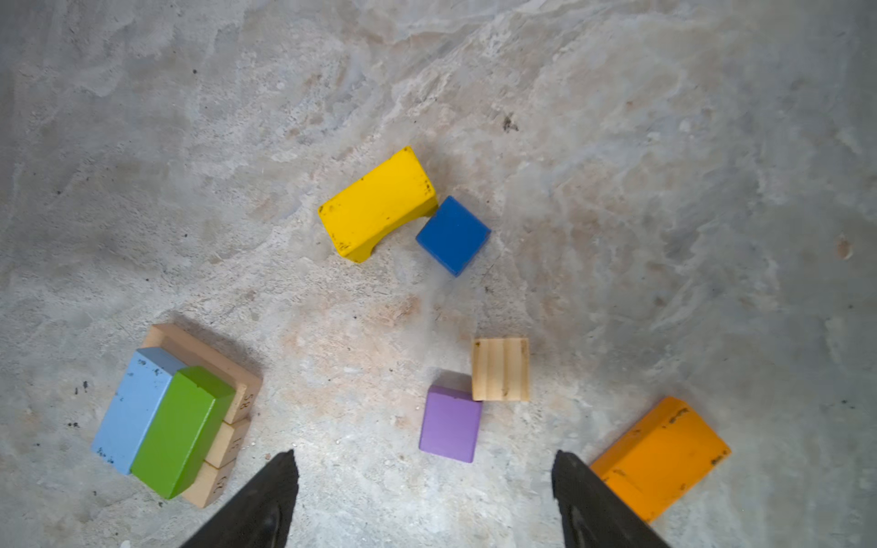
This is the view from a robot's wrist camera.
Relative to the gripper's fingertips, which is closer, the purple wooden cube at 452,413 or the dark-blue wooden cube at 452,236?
The purple wooden cube.
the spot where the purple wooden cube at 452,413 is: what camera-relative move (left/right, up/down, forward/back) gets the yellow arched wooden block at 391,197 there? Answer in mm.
Right 32 mm, down 106 mm, forward 4 mm.
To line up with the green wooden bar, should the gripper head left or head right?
Left.
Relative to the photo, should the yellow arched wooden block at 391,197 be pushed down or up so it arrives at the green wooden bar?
Down.
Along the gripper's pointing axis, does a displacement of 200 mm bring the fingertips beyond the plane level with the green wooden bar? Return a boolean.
True
